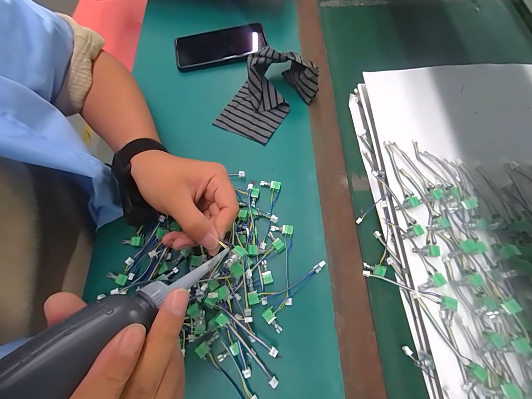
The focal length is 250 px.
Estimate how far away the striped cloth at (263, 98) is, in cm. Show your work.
Opposite edges: (294, 52), (248, 138)
Physical span ≈ 14.8 cm
Span in pixels = √((294 - 248)² + (138 - 52)²) = 98 px
Distance = focal length · physical span / span in pixels = 250 · 14.8 / 98 = 37.8 cm
